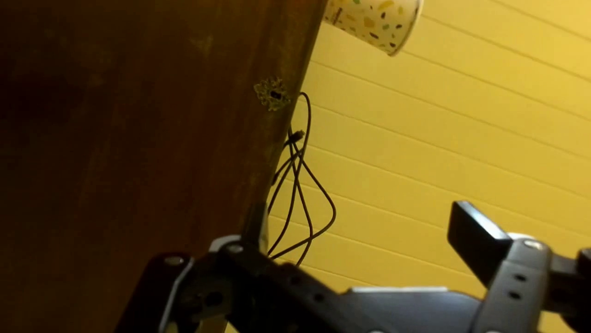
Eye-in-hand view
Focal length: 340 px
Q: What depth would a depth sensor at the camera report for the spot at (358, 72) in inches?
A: ~26.9 inches
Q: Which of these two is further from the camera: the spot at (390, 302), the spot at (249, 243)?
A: the spot at (249, 243)
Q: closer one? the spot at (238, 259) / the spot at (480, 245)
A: the spot at (238, 259)
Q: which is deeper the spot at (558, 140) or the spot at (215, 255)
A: the spot at (558, 140)
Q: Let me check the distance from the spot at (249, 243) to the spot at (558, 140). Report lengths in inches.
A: ~34.0 inches
